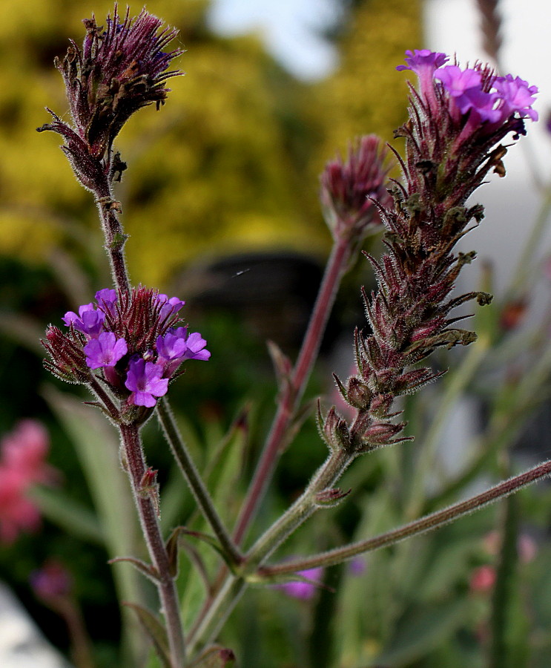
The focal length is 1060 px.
Say the depth of the verbena flower cluster at pixel [428, 237]. Report lengths in m. Reply in plain English. The distance from the camera to the verbena flower cluster at pixel [428, 237] is 0.161 m.
Say the depth of the hairy green stem at pixel [294, 386]. Report lengths in m. Reply in plain English. The distance from the camera to the hairy green stem at pixel [294, 386] is 0.209 m.
Say the depth of the surface at [397, 317]. Report lengths in m. Reply in plain English. The distance from the camera to the surface at [397, 317] is 0.165 m.
Say the depth of the purple flower at pixel [469, 99]. Report lengths in m. Reply in plain English. The distance from the camera to the purple flower at pixel [469, 99] is 0.156 m.
